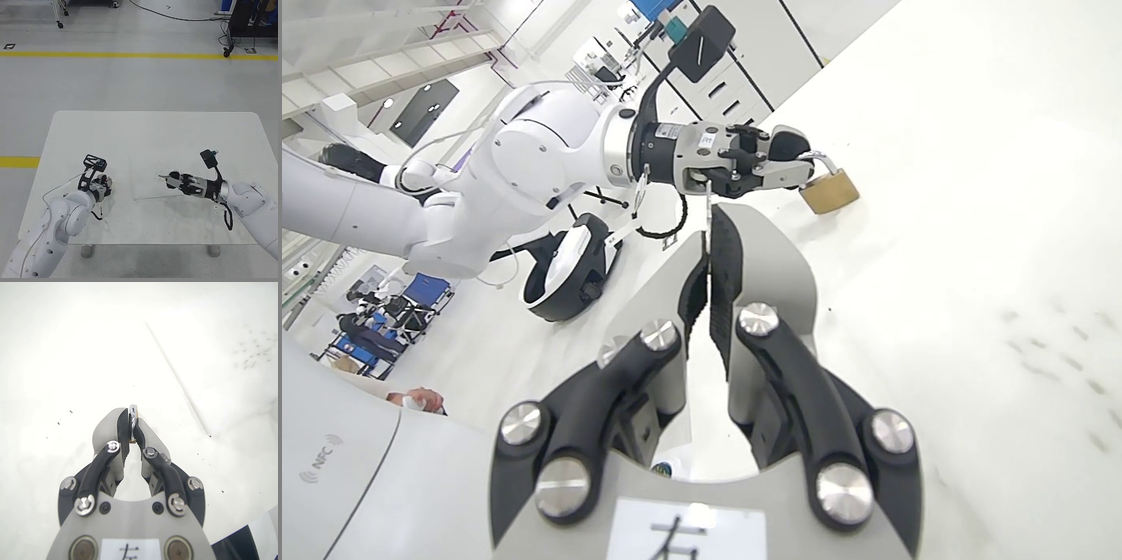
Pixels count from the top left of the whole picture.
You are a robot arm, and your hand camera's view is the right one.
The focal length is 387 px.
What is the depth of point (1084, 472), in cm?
13.6
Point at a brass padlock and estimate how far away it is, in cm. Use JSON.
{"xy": [829, 191], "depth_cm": 33.9}
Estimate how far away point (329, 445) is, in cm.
27.0
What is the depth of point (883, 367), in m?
0.223
